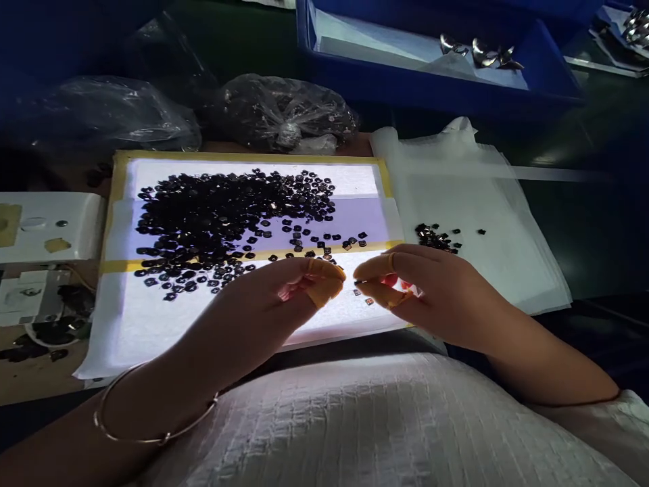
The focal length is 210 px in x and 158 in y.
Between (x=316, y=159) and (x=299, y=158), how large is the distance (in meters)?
0.022

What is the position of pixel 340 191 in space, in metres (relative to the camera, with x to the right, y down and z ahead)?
(0.023, -0.089, 0.276)

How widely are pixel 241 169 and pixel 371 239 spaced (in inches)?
7.48

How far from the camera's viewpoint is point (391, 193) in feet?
0.904

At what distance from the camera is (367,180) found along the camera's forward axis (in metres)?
0.280

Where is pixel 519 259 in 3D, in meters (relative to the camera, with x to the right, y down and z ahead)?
(0.318, 0.035, 0.279)

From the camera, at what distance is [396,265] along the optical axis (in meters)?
0.136

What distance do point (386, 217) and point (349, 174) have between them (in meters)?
0.093

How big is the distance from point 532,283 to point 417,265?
1.018ft

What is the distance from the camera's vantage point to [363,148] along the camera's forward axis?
0.330m

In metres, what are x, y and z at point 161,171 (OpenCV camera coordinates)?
(-0.173, -0.106, 0.289)

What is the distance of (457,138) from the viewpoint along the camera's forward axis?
0.341m

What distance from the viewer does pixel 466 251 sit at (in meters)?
0.283

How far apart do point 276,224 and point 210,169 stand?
0.375ft

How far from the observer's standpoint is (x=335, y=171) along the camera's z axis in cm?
28.5

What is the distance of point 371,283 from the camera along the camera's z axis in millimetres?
163

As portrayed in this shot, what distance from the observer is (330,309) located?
9.25 inches
